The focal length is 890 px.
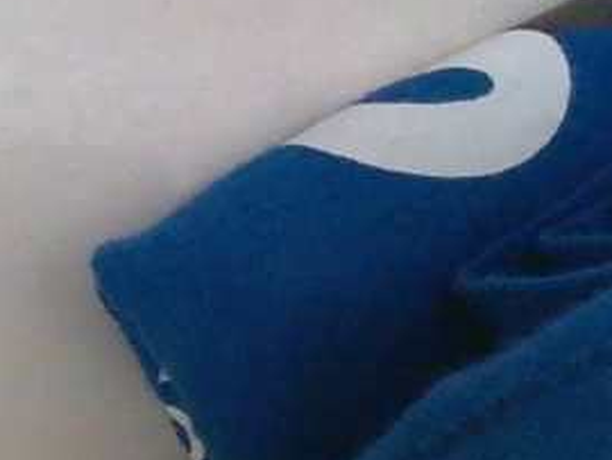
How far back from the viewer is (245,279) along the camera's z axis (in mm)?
90

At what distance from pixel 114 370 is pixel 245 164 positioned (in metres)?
0.025

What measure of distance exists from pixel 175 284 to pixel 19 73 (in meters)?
0.025

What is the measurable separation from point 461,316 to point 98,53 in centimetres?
4.6

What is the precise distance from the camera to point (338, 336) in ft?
0.302

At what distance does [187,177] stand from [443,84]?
30 mm

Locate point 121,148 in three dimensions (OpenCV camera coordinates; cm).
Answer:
(-1.9, -0.8, 9.0)

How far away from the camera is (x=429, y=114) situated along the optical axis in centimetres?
9.9

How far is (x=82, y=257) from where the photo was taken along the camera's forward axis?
90 mm

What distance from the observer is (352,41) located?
0.097 metres

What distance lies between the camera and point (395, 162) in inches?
3.82

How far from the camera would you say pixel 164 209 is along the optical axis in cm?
9.2

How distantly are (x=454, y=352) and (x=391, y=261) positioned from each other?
12 mm

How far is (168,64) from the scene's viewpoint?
0.299 feet

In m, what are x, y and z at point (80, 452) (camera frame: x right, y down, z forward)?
(-0.023, 0.023, 0.090)

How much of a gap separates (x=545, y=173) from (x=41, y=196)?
0.054 m

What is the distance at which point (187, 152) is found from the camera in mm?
92

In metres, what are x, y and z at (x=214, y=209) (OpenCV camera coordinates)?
(-0.009, -0.002, 0.091)
